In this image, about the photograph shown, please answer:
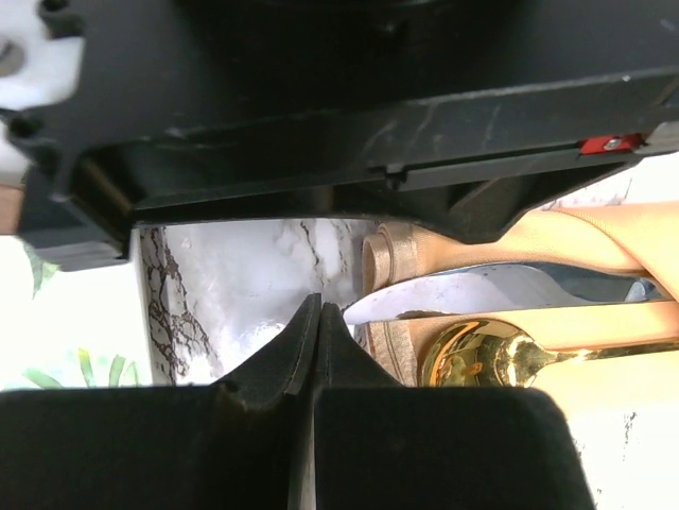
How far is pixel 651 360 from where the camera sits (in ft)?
0.546

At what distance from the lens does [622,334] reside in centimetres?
16.4

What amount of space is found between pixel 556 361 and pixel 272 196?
0.139 m

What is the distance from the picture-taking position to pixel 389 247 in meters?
0.138

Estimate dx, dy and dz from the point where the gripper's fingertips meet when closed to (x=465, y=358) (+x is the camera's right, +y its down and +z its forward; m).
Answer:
(0.052, 0.018, 0.004)

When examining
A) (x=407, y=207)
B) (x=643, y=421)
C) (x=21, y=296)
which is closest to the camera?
(x=407, y=207)

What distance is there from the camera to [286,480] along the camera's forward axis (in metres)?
0.064

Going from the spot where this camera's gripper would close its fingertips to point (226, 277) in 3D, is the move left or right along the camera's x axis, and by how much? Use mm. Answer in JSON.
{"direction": "left", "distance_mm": 36}

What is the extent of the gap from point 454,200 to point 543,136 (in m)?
0.055

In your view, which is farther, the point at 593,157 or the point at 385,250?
the point at 385,250

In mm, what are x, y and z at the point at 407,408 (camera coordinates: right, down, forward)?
(5, 11, 32)

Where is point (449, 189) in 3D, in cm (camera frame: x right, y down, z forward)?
(2.6, -1.7, 10.2)

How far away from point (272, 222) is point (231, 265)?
0.071ft

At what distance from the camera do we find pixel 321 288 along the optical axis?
0.513ft

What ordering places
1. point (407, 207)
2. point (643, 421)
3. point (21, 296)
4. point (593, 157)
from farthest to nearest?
point (643, 421), point (21, 296), point (407, 207), point (593, 157)

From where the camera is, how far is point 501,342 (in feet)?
0.515

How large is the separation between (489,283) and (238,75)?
5.09 inches

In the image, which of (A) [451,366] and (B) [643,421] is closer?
(A) [451,366]

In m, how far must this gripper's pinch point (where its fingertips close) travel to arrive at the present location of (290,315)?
0.017

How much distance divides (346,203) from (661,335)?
152mm

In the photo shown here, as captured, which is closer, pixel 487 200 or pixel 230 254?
pixel 487 200

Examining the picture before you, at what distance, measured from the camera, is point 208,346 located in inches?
6.27

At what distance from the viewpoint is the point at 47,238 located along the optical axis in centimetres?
4.5

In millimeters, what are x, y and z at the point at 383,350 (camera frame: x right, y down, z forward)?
(15, 32, 150)

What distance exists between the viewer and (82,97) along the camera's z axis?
0.043 meters

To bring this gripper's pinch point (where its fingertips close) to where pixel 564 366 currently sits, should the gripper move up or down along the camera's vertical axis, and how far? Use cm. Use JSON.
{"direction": "down", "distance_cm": 2.3}

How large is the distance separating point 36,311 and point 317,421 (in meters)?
0.150
